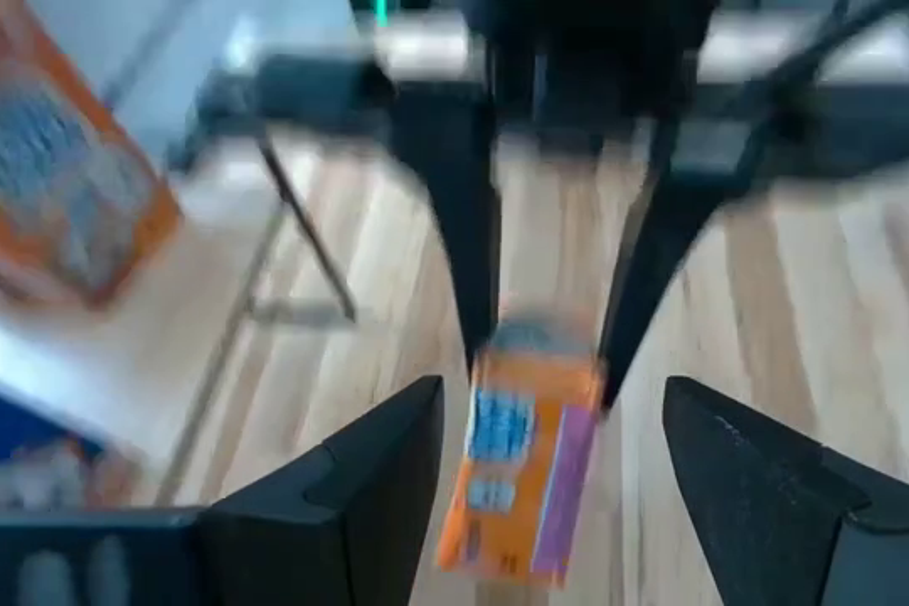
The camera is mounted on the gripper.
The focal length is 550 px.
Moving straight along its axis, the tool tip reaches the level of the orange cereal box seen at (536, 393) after 1.5 inches.
